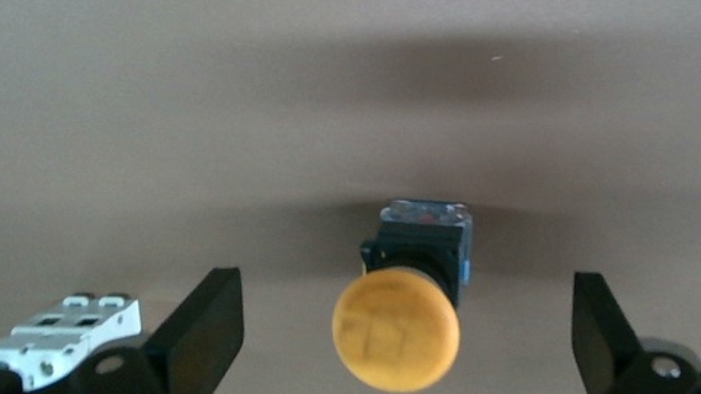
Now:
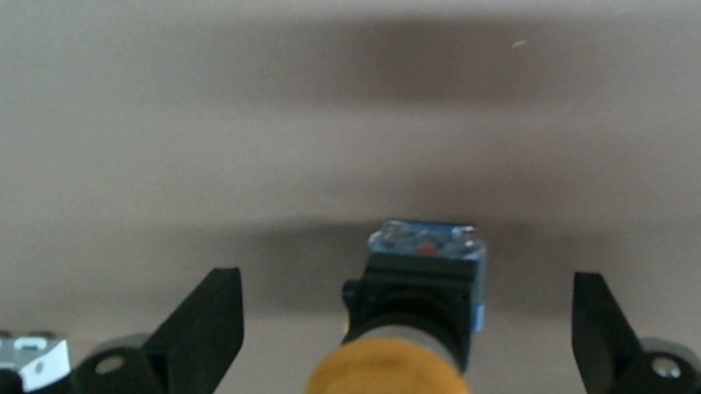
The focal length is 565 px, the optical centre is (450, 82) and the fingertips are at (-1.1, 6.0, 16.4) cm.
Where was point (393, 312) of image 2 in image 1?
[400, 259]
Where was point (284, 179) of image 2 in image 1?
[313, 167]
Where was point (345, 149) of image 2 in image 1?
[361, 143]
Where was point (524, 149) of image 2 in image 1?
[504, 141]
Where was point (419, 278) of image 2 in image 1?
[419, 240]
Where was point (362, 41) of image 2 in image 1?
[373, 58]
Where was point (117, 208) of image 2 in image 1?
[179, 193]
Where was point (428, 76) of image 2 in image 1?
[426, 85]
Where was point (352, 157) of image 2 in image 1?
[367, 149]
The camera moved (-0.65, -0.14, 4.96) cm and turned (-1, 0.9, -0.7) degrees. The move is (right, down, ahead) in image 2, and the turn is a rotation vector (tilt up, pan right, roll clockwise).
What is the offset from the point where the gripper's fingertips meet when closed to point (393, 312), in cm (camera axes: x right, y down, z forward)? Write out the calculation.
Match in image 1: (400, 259)
Lens distortion: small
Without the rotation = (400, 259) rotated by (1, -0.9, 0.7) degrees = (389, 248)
Shift in y = 248 − 312 = -64 px
Pixels from centre = 248 − 82 = 166 px
Depth = (focal length × move down − pixels from centre × move ahead) / shift = (565 × (-0.14) − 166 × 4.96) / (-64) = (-79.1 − 823.36) / (-64) = -902.46 / (-64) = 14.1 cm
Right of the camera = (x − centre x) × depth / focal length = (393 − 450) × 14.1 / 565 = -1.4 cm
Down from the camera = (y − centre y) × depth / focal length = (312 − 82) × 14.1 / 565 = 5.7 cm
From the fingertips = (right, down, depth) − fingertips = (-1.4, 5.7, 14.1) − (-1.1, 6.0, 16.4) = (-0.3, -0.3, -2.3) cm
Between the fingers? yes
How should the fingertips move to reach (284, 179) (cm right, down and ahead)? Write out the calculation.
Match in image 1: (313, 167)
Lens distortion: small
Without the rotation = (313, 167) rotated by (1, -0.9, 0.7) degrees = (303, 156)
Shift in y = 156 − 179 = -23 px
Pixels from centre = 156 − 82 = 74 px
Depth = (focal length × move down − pixels from centre × move ahead) / shift = (565 × (-0.14) − 74 × 4.96) / (-23) = (-79.1 − 367.04) / (-23) = -446.14 / (-23) = 19.4 cm
Right of the camera = (x − centre x) × depth / focal length = (284 − 450) × 19.4 / 565 = -5.7 cm
Down from the camera = (y − centre y) × depth / focal length = (179 − 82) × 19.4 / 565 = 3.3 cm
From the fingertips = (right, down, depth) − fingertips = (-5.7, 3.3, 19.4) − (-1.1, 6.0, 16.4) = (-4.6, -2.7, 3.0) cm
Between the fingers? no
